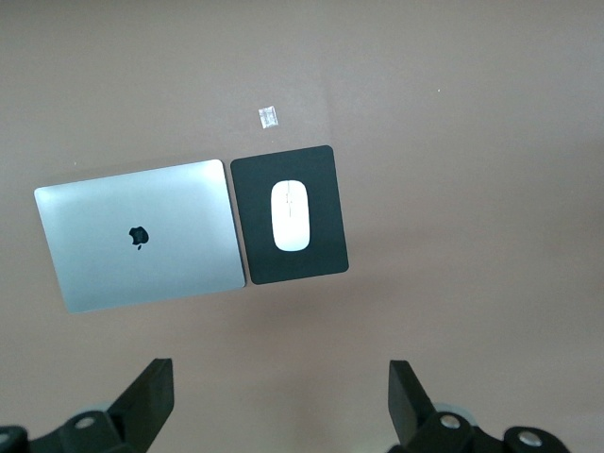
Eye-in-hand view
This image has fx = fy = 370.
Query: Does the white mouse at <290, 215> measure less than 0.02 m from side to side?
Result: no
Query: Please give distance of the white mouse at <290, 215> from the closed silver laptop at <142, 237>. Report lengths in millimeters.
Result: about 242 mm
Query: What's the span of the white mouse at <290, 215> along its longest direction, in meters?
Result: about 0.112 m
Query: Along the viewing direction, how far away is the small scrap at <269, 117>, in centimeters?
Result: about 56.5 cm
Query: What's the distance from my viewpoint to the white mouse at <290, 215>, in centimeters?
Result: about 57.5 cm
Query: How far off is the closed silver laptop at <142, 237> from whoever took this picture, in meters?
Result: about 0.588 m
